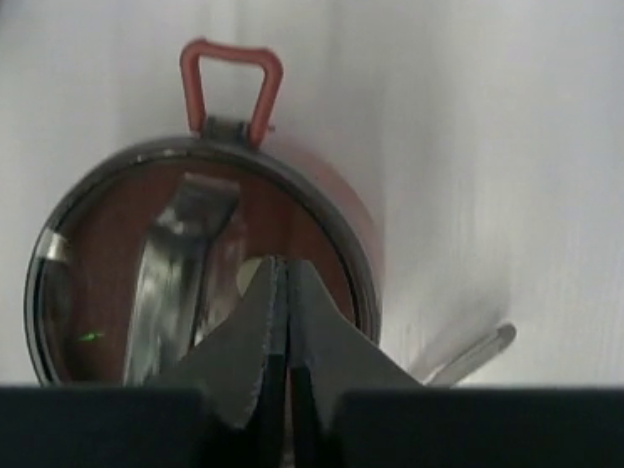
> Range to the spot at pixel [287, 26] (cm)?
34.0 centimeters
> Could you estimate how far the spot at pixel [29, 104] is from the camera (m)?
0.370 meters
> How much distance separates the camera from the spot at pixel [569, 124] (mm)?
327 millimeters
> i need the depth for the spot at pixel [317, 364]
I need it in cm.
8.7 centimeters
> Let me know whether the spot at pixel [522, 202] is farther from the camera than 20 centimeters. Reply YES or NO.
YES
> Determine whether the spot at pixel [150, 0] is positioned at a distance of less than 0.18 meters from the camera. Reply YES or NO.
NO
